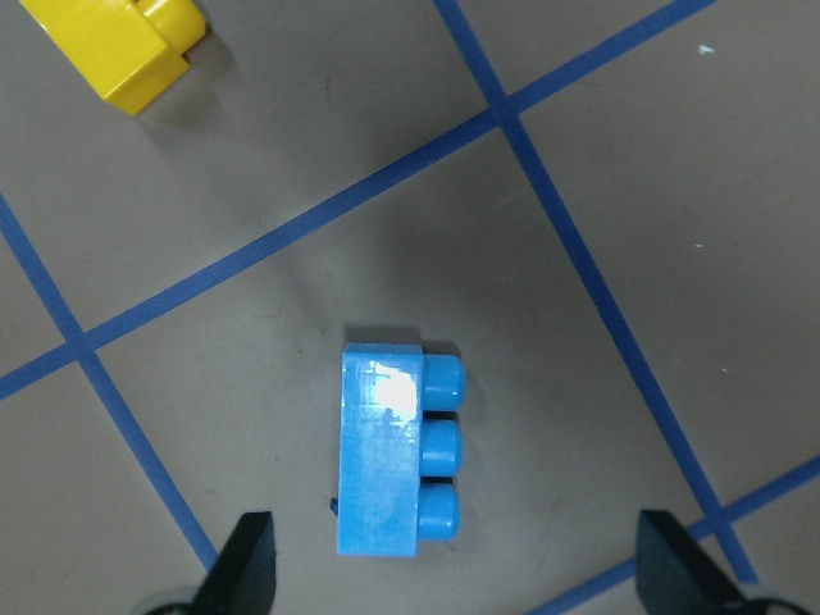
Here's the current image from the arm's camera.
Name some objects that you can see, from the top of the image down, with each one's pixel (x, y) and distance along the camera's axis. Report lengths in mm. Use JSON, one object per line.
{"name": "yellow toy brick", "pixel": [130, 53], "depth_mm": 254}
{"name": "blue toy brick", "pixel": [387, 445], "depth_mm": 273}

